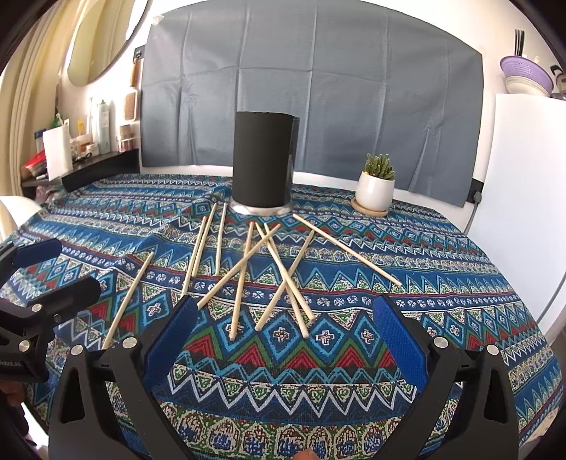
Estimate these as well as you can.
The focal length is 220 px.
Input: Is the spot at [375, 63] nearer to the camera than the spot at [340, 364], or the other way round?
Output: the spot at [340, 364]
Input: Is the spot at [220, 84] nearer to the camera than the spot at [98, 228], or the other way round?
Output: the spot at [98, 228]
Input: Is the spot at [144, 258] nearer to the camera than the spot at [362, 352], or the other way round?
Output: the spot at [362, 352]
